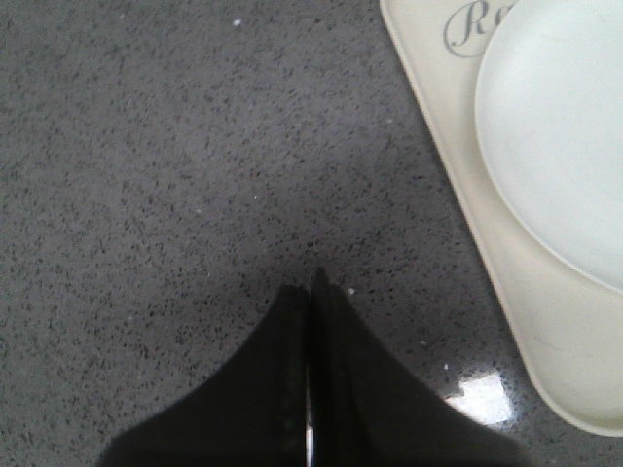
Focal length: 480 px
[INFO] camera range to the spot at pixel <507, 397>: 22.7 cm.
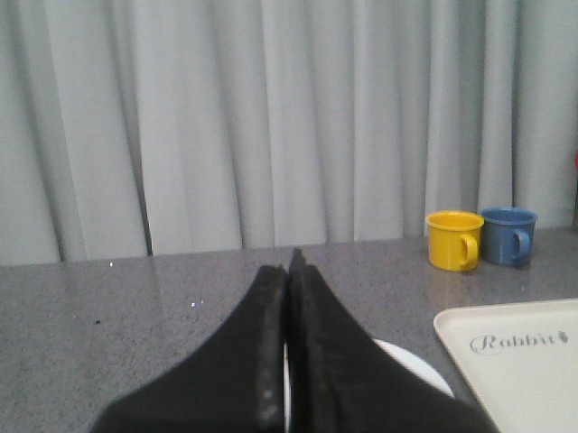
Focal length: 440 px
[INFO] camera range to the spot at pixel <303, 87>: 69.6 cm.
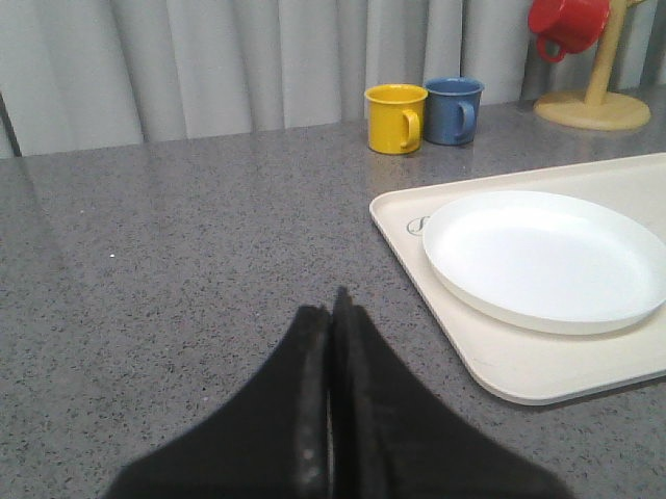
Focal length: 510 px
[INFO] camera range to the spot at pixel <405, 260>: 41.2 cm.
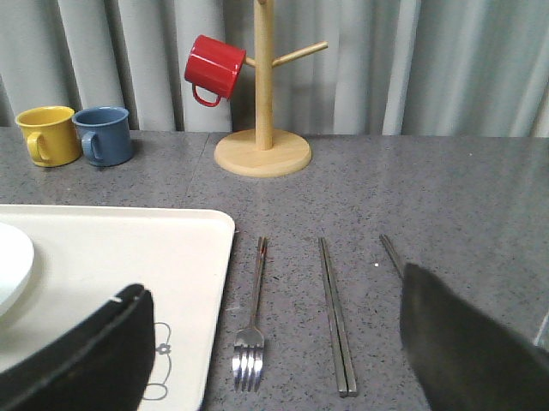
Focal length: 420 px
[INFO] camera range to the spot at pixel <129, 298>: 10.2 cm.
